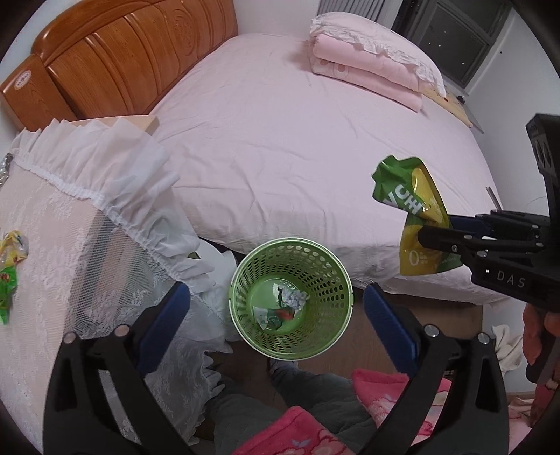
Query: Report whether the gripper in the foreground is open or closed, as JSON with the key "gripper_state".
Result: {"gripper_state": "open"}
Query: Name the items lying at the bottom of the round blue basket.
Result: The basket is green; it holds small wrappers.
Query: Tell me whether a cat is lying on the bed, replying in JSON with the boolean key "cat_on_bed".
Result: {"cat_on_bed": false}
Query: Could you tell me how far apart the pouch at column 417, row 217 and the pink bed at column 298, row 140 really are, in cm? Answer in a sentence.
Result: A straight line from the pouch at column 417, row 217 to the pink bed at column 298, row 140 would be 54.8 centimetres long.
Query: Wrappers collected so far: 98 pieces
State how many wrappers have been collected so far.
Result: So far, 98 pieces have been collected.
